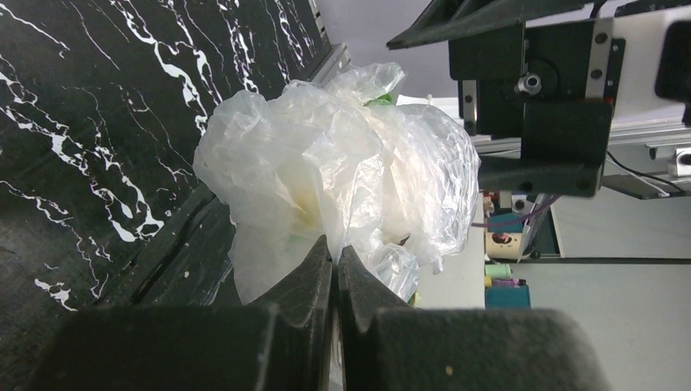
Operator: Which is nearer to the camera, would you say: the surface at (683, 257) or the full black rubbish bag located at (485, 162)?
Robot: No full black rubbish bag visible.
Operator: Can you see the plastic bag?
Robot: Yes.
